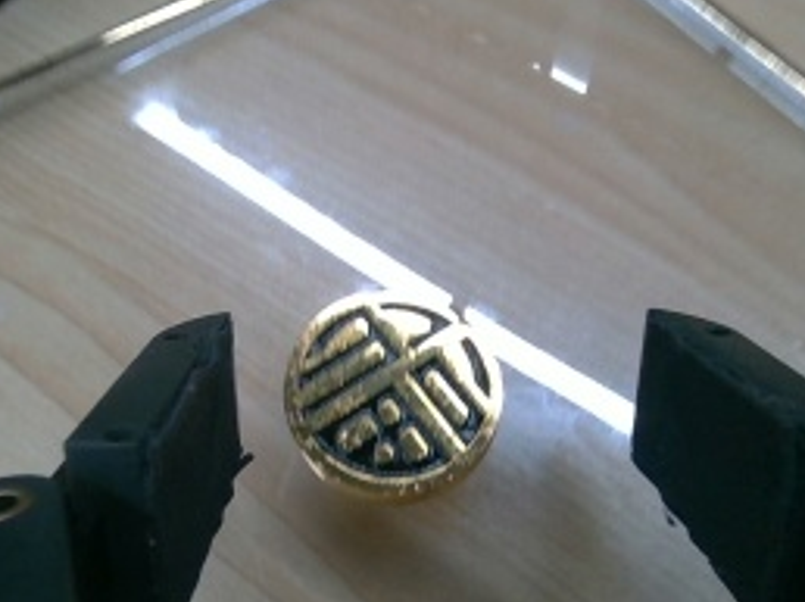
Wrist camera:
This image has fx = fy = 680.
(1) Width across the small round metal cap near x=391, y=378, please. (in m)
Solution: ~0.032 metres.
